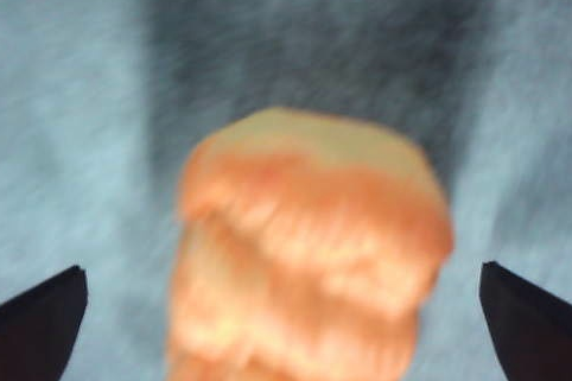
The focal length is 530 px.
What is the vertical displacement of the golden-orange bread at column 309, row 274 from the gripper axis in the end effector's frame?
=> Up by 13 mm.
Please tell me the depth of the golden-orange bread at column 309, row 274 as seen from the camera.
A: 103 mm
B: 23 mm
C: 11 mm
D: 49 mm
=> A
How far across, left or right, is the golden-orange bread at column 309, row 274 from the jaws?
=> Right by 4 mm.
